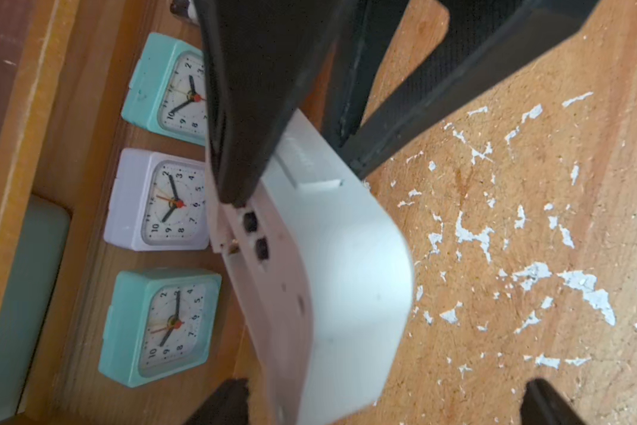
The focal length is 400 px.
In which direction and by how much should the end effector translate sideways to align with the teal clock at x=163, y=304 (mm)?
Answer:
135 left
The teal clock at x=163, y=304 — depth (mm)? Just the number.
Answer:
251
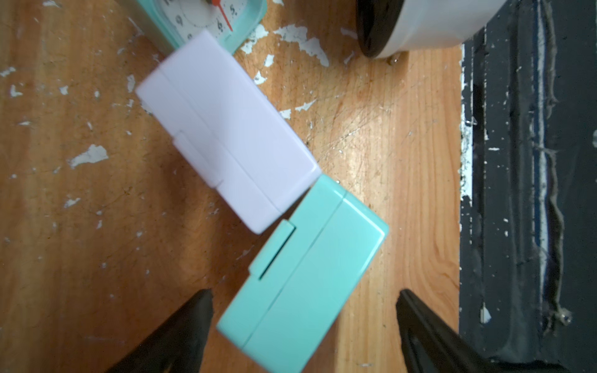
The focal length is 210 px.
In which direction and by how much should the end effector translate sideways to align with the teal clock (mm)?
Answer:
53 left
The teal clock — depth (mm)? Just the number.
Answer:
84
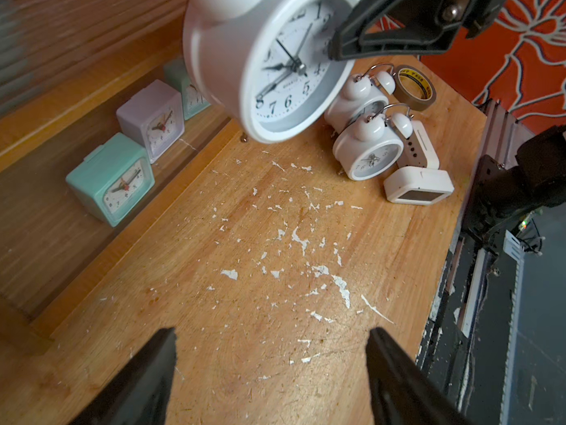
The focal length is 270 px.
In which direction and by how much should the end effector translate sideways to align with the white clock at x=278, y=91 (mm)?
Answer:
6 right
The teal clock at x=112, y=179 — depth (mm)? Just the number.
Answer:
228
